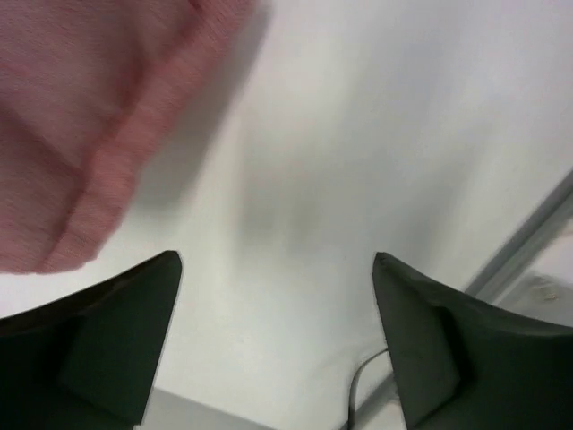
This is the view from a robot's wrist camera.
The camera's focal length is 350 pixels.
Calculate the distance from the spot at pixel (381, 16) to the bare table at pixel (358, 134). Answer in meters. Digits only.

0.060

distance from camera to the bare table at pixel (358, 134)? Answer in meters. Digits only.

0.202

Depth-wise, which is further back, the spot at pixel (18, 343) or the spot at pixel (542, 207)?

spot at pixel (542, 207)

